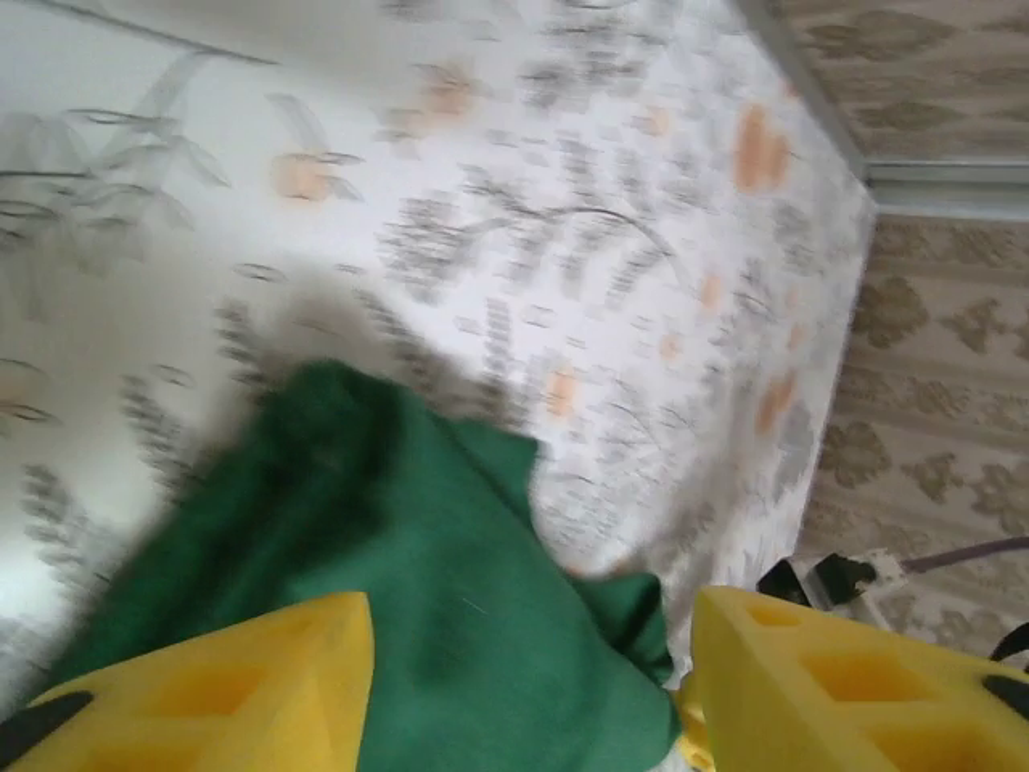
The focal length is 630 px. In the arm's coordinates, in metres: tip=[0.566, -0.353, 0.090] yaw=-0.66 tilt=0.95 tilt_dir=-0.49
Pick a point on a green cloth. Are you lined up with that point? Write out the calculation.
Green cloth: pixel (434, 595)
Where the gripper would land, going straight down: (392, 551)
Error right in the picture ≈ 0.009 m
Error up in the picture ≈ -0.015 m
Picture right, in the arm's axes = (cos(yaw), sin(yaw)) = (cos(-0.66), sin(-0.66)) = (0.790, -0.613)
Picture up, in the arm's axes = (-sin(yaw), cos(yaw)) = (0.613, 0.790)
Move = error right · picture right + error up · picture up = 0.009 · (0.790, -0.613) + (-0.015) · (0.613, 0.790) = (-0.002, -0.017) m
Target = tip + move = (0.566, -0.353) + (-0.002, -0.017) = (0.564, -0.370) m
Distance to move = √((-0.002)² + (-0.017)²) = 0.017 m
Lined up (within 0.02 m)? 0.017 < 0.02, so yes
